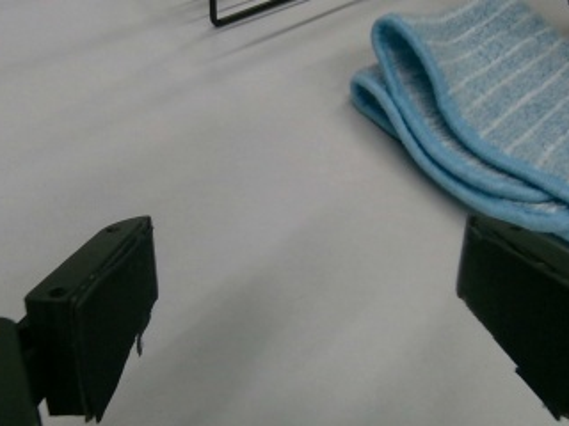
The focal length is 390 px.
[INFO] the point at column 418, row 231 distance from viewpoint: 0.18 metres
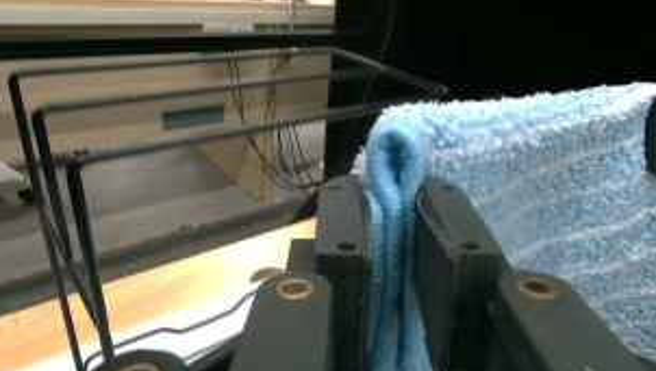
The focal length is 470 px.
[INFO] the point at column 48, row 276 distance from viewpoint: 1.35 metres
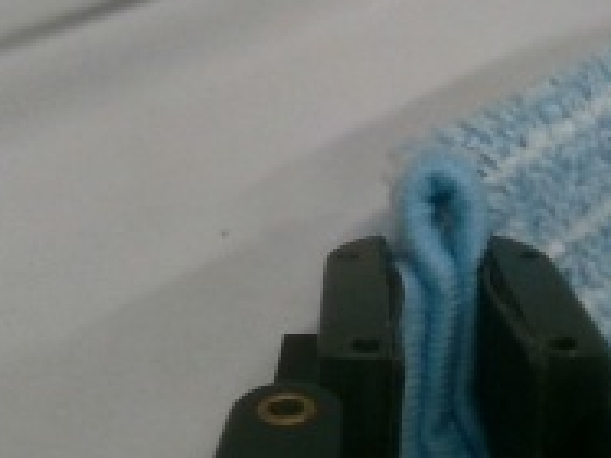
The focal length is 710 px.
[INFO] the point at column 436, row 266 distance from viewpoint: 0.09 metres
